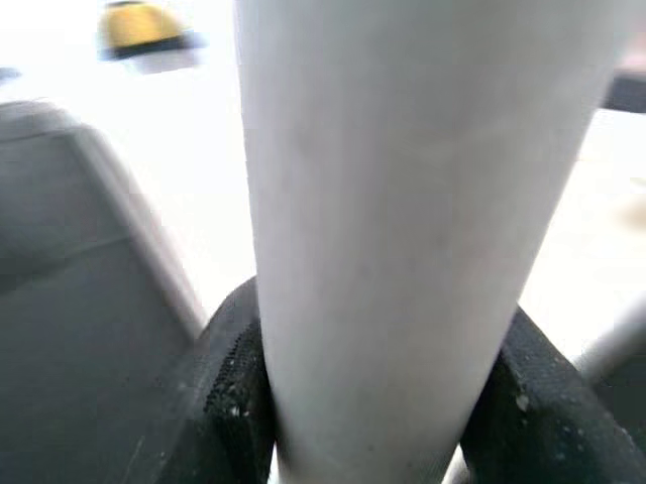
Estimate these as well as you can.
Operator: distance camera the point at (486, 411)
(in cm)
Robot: 6 centimetres
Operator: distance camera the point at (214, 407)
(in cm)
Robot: 6 centimetres
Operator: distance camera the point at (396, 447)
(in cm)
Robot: 6 centimetres
